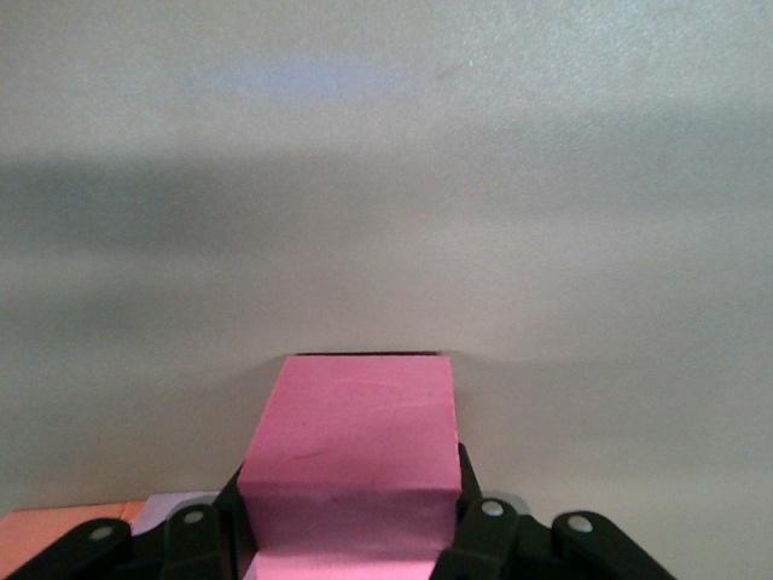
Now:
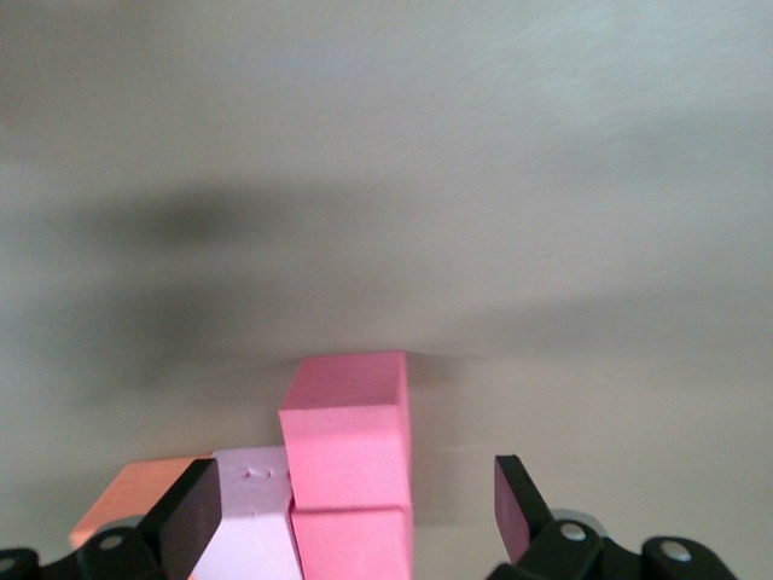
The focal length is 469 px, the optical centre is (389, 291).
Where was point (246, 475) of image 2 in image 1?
hidden
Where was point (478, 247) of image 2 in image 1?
[597, 190]
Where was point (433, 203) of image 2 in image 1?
[534, 111]
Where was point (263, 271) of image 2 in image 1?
[240, 213]
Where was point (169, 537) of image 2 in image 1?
on the gripper
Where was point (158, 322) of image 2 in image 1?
[58, 292]
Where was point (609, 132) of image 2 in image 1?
out of view
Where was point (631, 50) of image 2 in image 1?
out of view
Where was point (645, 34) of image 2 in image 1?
out of view
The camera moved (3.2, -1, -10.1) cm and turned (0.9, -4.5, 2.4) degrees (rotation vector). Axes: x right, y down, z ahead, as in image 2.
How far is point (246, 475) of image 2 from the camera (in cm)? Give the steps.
Match in image 1: hidden, so can't triangulate
Depth ≈ 27.5 cm
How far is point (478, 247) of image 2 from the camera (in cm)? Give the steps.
Match in image 1: (597, 190)
Lens distortion: small
With the camera's turn undone = (597, 190) rotated by (-0.9, 4.5, -2.4) degrees = (637, 184)
Shift in x = 637 − 478 = 159 px
Pixels from centre = 637 − 389 = 248 px
Depth = (focal length × move right − pixels from centre × move ahead) / shift = (469 × 3.2 − 248 × (-10.1)) / 159 = (1500.8 − (-2504.8)) / 159 = 4005.6 / 159 = 25.2 cm
